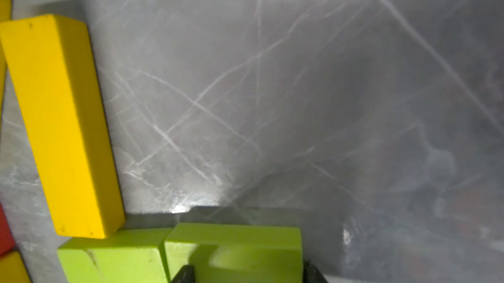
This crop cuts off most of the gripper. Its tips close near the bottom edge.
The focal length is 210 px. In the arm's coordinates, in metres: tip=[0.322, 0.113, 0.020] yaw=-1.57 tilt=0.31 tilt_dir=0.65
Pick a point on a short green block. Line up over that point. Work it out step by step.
Short green block: pixel (246, 261)
Going straight down, the gripper lands at: (242, 277)
Error right in the picture ≈ 0.002 m
Error up in the picture ≈ 0.010 m
Picture right, in the arm's axes = (cos(yaw), sin(yaw)) = (cos(-1.57), sin(-1.57)) = (0.001, -1.000)
Picture up, in the arm's axes = (-sin(yaw), cos(yaw)) = (1.000, 0.001)
Move = error right · picture right + error up · picture up = 0.002 · (0.001, -1.000) + 0.010 · (1.000, 0.001) = (0.010, -0.002) m
New position = tip + move = (0.322, 0.113) + (0.010, -0.002) = (0.332, 0.111) m
Distance to move = √(0.010² + (-0.002)²) = 0.010 m
Lined up before the move (within 0.02 m)? 0.010 < 0.02, so yes
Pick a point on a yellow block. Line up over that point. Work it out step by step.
Yellow block: pixel (47, 44)
Going straight down, the gripper lands at: (242, 277)
Error right in the picture ≈ -0.078 m
Error up in the picture ≈ 0.091 m
Picture right, in the arm's axes = (cos(yaw), sin(yaw)) = (cos(-1.57), sin(-1.57)) = (0.001, -1.000)
Picture up, in the arm's axes = (-sin(yaw), cos(yaw)) = (1.000, 0.001)
Move = error right · picture right + error up · picture up = -0.078 · (0.001, -1.000) + 0.091 · (1.000, 0.001) = (0.091, 0.078) m
New position = tip + move = (0.322, 0.113) + (0.091, 0.078) = (0.413, 0.191) m
Distance to move = √(0.091² + 0.078²) = 0.120 m
Lined up before the move (within 0.02 m)? 0.120 ≥ 0.02, so no
